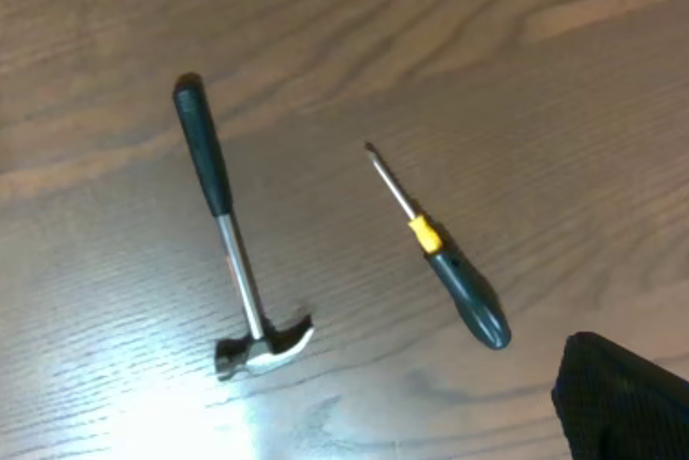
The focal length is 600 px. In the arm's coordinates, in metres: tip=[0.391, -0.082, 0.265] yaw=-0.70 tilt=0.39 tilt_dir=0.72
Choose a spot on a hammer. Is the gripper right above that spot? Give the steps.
Hammer: at (255, 352)
Spot straight below the gripper: (242, 202)
Error right in the picture ≈ 0.008 m
Error up in the picture ≈ -0.094 m
Picture right, in the arm's axes = (cos(yaw), sin(yaw)) = (cos(-0.70), sin(-0.70)) = (0.765, -0.644)
Picture up, in the arm's axes = (-sin(yaw), cos(yaw)) = (0.644, 0.765)
Move = error right * picture right + error up * picture up = 0.008 * (0.765, -0.644) + (-0.094) * (0.644, 0.765) = (-0.054, -0.077) m
Target = tip + move = (0.391, -0.082) + (-0.054, -0.077) = (0.337, -0.159) m
Length of the move = sqrt((-0.054)^2 + (-0.077)^2) = 0.094 m
Lined up (within 0.02 m)? 0.094 >= 0.02, so no
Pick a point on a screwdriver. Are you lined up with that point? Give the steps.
Screwdriver: at (470, 292)
Spot straight below the gripper: (242, 202)
Error right in the picture ≈ 0.142 m
Error up in the picture ≈ -0.055 m
Picture right, in the arm's axes = (cos(yaw), sin(yaw)) = (cos(-0.70), sin(-0.70)) = (0.765, -0.644)
Picture up, in the arm's axes = (-sin(yaw), cos(yaw)) = (0.644, 0.765)
Move = error right * picture right + error up * picture up = 0.142 * (0.765, -0.644) + (-0.055) * (0.644, 0.765) = (0.073, -0.134) m
Target = tip + move = (0.391, -0.082) + (0.073, -0.134) = (0.464, -0.216) m
Length of the move = sqrt(0.073^2 + (-0.134)^2) = 0.153 m
Lined up (within 0.02 m)? 0.153 >= 0.02, so no
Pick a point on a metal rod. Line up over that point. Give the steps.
Metal rod: at (229, 233)
Spot straight below the gripper: (242, 202)
Error right in the picture ≈ -0.008 m
Error up in the picture ≈ -0.018 m
Picture right, in the arm's axes = (cos(yaw), sin(yaw)) = (cos(-0.70), sin(-0.70)) = (0.765, -0.644)
Picture up, in the arm's axes = (-sin(yaw), cos(yaw)) = (0.644, 0.765)
Move = error right * picture right + error up * picture up = -0.008 * (0.765, -0.644) + (-0.018) * (0.644, 0.765) = (-0.018, -0.009) m
Target = tip + move = (0.391, -0.082) + (-0.018, -0.009) = (0.373, -0.091) m
Length of the move = sqrt((-0.018)^2 + (-0.009)^2) = 0.02012 m
Lined up before the move (within 0.02 m)? 0.02012 >= 0.02, so no
